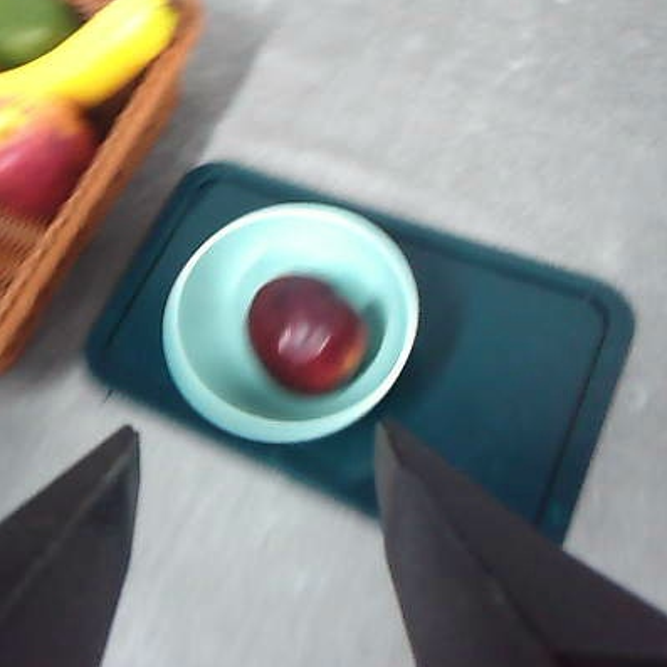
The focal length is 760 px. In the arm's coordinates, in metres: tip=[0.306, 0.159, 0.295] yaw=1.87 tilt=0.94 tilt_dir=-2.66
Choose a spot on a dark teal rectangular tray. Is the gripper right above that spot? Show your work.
Dark teal rectangular tray: at (503, 387)
Where the gripper would land: (392, 632)
Error right in the image ~ 0.066 m
Error up in the image ~ 0.112 m
Image right, in the arm's axes = (cos(yaw), sin(yaw)) = (cos(1.87), sin(1.87)) = (-0.295, 0.956)
Image up, in the arm's axes = (-sin(yaw), cos(yaw)) = (-0.956, -0.295)
Move = error right * image right + error up * image up = 0.066 * (-0.295, 0.956) + 0.112 * (-0.956, -0.295) = (-0.127, 0.030) m
Goal = tip + move = (0.306, 0.159) + (-0.127, 0.030) = (0.179, 0.189) m
Distance to move = sqrt((-0.127)**2 + 0.030**2) = 0.130 m
Lined up (within 0.02 m)? 0.130 >= 0.02, so no
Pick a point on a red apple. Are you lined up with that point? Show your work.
Red apple: at (309, 336)
Where the gripper would land: (392, 632)
Error right in the image ~ -0.023 m
Error up in the image ~ 0.120 m
Image right, in the arm's axes = (cos(yaw), sin(yaw)) = (cos(1.87), sin(1.87)) = (-0.295, 0.956)
Image up, in the arm's axes = (-sin(yaw), cos(yaw)) = (-0.956, -0.295)
Move = error right * image right + error up * image up = -0.023 * (-0.295, 0.956) + 0.120 * (-0.956, -0.295) = (-0.108, -0.057) m
Goal = tip + move = (0.306, 0.159) + (-0.108, -0.057) = (0.198, 0.102) m
Distance to move = sqrt((-0.108)**2 + (-0.057)**2) = 0.122 m
Lined up (within 0.02 m)? 0.122 >= 0.02, so no
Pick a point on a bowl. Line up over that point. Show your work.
Bowl: at (325, 242)
Where the gripper would land: (392, 632)
Error right in the image ~ -0.014 m
Error up in the image ~ 0.177 m
Image right, in the arm's axes = (cos(yaw), sin(yaw)) = (cos(1.87), sin(1.87)) = (-0.295, 0.956)
Image up, in the arm's axes = (-sin(yaw), cos(yaw)) = (-0.956, -0.295)
Move = error right * image right + error up * image up = -0.014 * (-0.295, 0.956) + 0.177 * (-0.956, -0.295) = (-0.165, -0.066) m
Goal = tip + move = (0.306, 0.159) + (-0.165, -0.066) = (0.141, 0.093) m
Distance to move = sqrt((-0.165)**2 + (-0.066)**2) = 0.178 m
Lined up before the move (within 0.02 m)? 0.178 >= 0.02, so no
